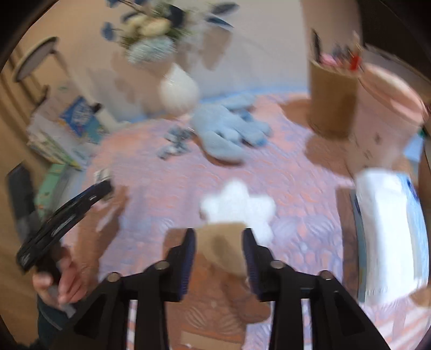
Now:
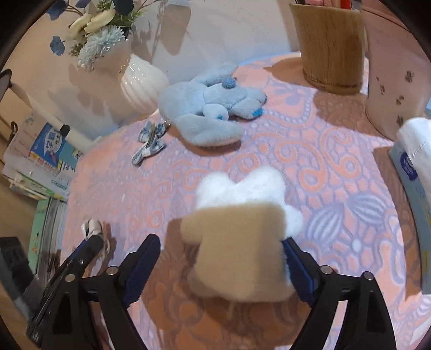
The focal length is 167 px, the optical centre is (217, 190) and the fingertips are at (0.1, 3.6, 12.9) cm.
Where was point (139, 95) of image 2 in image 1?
[174, 100]
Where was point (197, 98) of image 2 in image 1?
[221, 121]
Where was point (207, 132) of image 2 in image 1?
[221, 150]
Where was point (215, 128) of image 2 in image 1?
[228, 149]
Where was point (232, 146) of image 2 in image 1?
[236, 163]
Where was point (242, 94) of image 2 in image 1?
[254, 127]
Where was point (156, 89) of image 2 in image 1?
[190, 101]
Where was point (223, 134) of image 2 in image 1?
[233, 154]
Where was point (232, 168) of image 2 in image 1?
[233, 178]
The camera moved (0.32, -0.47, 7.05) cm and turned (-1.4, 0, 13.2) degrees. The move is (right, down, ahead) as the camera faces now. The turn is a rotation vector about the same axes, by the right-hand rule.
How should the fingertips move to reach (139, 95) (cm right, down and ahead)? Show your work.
Same point in image 1: (174, 100)
Lens distortion: too large to triangulate
Estimated depth ~ 23.4 cm
Right of the camera ~ -13.6 cm
Down from the camera ~ -16.6 cm
From the fingertips = (right, down, depth) - fingertips = (-13.6, -16.6, 23.4) - (0.1, 3.6, 12.9) = (-13.7, -20.2, 10.5) cm
Between the fingers? no
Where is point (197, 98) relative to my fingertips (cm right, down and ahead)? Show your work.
Same point in image 1: (221, 121)
Lens distortion: too large to triangulate
Estimated depth ~ 16.6 cm
Right of the camera ~ -2.3 cm
Down from the camera ~ -10.3 cm
From the fingertips = (right, down, depth) - fingertips = (-2.3, -10.3, 16.6) - (0.1, 3.6, 12.9) = (-2.4, -13.9, 3.7) cm
Between the fingers? no
